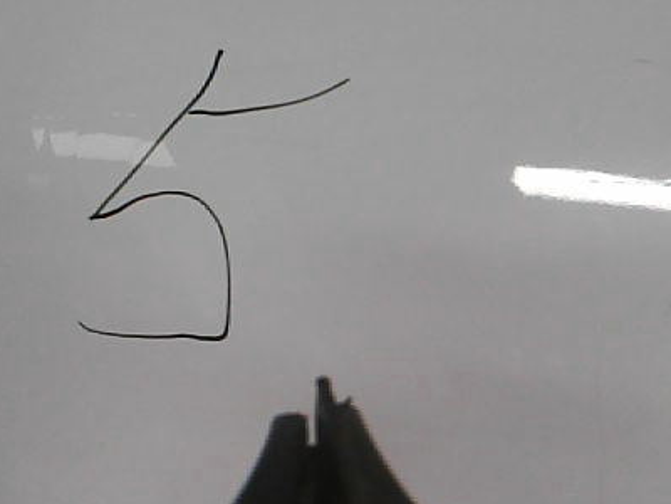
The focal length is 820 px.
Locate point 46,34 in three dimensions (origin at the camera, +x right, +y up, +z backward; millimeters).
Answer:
(-152, 114, -431)

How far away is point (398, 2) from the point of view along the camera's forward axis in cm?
37.7

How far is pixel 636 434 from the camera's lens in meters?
0.35

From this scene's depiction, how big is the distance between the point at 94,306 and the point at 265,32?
0.17 meters

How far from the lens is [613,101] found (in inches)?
13.86

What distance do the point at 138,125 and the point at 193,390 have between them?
13.7 cm

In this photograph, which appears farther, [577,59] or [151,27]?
[151,27]

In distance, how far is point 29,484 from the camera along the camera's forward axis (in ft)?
1.44

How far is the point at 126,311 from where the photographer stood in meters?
0.42

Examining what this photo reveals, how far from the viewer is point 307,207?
39.2cm

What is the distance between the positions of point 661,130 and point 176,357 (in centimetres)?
24.6

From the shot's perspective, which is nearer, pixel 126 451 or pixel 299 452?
pixel 299 452

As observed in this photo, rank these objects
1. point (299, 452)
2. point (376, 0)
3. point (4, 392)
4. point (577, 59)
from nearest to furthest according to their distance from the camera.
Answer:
point (299, 452), point (577, 59), point (376, 0), point (4, 392)

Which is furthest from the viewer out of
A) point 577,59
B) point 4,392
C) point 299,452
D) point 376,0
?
point 4,392

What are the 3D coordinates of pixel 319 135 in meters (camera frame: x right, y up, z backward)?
(-0.008, 0.055, -0.390)

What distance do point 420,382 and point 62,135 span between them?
0.22m

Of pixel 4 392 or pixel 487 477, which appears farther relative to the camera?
pixel 4 392

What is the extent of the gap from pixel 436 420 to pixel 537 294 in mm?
72

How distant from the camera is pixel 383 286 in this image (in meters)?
0.38

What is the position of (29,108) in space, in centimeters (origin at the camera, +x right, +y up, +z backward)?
(-16.3, 7.6, -43.4)

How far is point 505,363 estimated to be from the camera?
367 millimetres

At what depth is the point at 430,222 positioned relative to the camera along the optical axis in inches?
14.77

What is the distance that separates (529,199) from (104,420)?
24.0 centimetres
